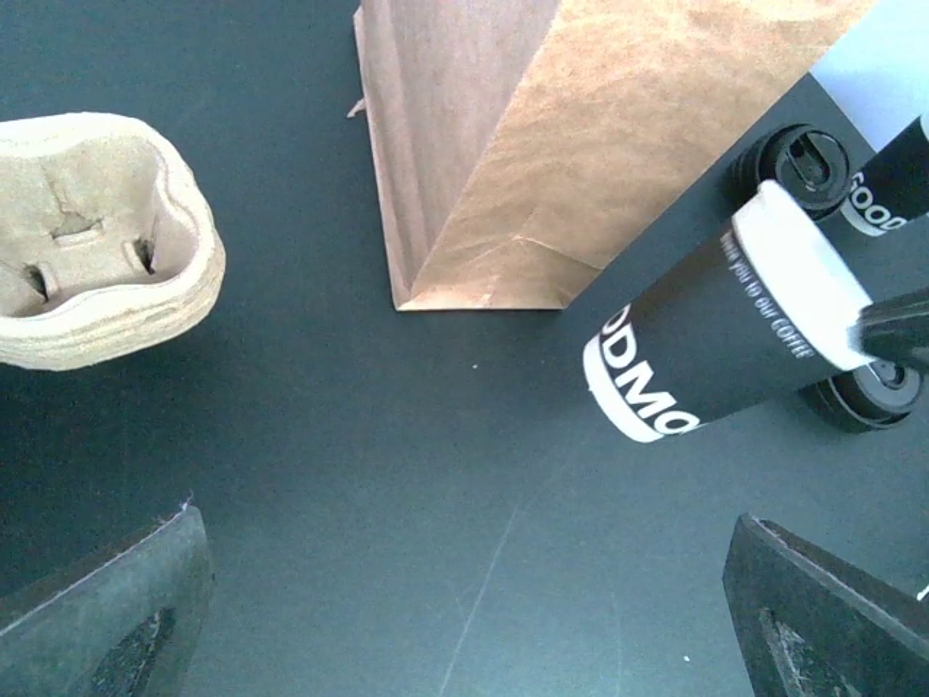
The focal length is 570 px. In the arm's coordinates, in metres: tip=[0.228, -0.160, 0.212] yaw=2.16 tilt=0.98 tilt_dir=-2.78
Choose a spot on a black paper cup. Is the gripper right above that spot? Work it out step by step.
Black paper cup: at (749, 320)
Spot straight below the gripper: (330, 617)
Gap right in the image ≈ 0.129 m
Gap up in the image ≈ 0.100 m
Image right, in the arm's axes = (cos(yaw), sin(yaw)) = (cos(2.16), sin(2.16)) = (-0.556, 0.831)
Image up, in the arm's axes = (-sin(yaw), cos(yaw)) = (-0.831, -0.556)
Move = gap right × image right + gap up × image up = 0.129 × (-0.556, 0.831) + 0.100 × (-0.831, -0.556) = (-0.155, 0.052) m
New position = tip + move = (0.228, -0.160) + (-0.155, 0.052) = (0.073, -0.108) m
Length of the move = √((-0.155)² + 0.052²) = 0.163 m
Lined up (within 0.02 m)? 0.163 ≥ 0.02, so no
